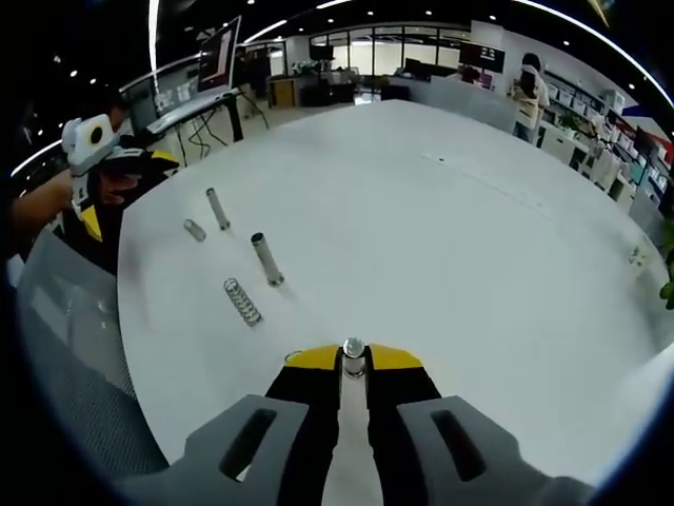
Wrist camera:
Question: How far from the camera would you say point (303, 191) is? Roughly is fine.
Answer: 32 cm

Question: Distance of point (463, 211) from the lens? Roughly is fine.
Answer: 28 cm

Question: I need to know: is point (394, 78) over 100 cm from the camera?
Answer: Yes

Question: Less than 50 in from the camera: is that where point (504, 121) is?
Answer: Yes

